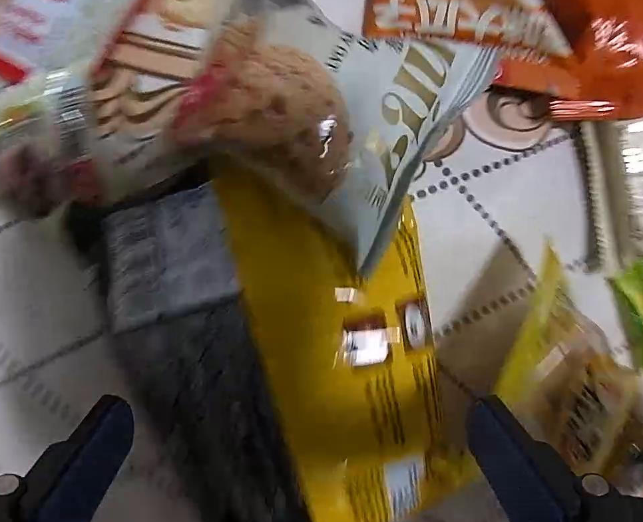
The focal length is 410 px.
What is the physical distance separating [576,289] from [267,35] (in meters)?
0.174

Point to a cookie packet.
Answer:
(273, 118)

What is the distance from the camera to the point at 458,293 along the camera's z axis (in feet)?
0.549

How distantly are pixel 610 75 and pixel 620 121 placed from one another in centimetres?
2.4

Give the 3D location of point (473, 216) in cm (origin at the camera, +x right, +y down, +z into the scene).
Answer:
(6.5, -1.9, 16.7)

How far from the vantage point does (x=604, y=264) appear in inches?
6.72

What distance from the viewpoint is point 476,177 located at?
16.7 cm

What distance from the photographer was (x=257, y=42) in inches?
5.02

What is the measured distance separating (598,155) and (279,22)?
0.156 m

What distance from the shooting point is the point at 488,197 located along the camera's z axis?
0.547 feet

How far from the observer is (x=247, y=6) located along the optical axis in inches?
4.93

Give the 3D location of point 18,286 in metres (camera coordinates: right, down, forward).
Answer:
(-0.151, 0.012, 0.165)

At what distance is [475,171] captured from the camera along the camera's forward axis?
0.167 meters

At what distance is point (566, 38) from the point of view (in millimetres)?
157

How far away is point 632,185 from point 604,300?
0.197 feet
